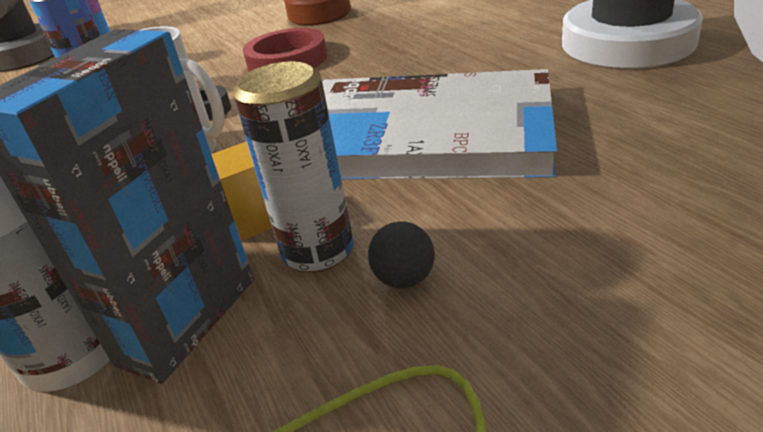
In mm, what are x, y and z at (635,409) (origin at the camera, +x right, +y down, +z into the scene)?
(126, 96, 295)

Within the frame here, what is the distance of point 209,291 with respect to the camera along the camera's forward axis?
37.0cm

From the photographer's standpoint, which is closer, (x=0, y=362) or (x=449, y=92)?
(x=0, y=362)

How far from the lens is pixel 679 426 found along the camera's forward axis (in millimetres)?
285

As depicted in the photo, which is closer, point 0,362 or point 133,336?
point 133,336

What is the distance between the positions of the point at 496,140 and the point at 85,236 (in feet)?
1.02

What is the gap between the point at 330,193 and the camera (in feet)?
1.24

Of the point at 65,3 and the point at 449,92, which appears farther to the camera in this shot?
the point at 65,3

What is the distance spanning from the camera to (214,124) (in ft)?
1.73

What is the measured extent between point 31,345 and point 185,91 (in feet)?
0.54

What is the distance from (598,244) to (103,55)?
12.41 inches

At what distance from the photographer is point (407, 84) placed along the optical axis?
584 mm

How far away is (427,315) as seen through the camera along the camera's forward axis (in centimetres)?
36.4

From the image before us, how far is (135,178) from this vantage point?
304mm

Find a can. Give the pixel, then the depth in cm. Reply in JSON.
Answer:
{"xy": [296, 163], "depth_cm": 35.5}

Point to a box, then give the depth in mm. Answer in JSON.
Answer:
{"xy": [124, 195], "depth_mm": 300}

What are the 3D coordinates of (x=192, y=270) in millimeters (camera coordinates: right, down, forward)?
(-112, 32, 353)

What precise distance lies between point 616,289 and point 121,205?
286 millimetres

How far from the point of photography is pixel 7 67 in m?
0.84
